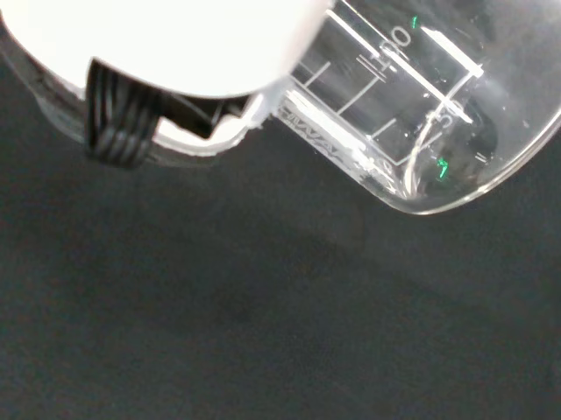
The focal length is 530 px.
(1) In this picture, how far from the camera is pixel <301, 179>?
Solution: About 265 mm.
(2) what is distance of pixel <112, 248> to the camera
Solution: About 232 mm.
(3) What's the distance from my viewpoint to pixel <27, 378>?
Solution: About 211 mm.
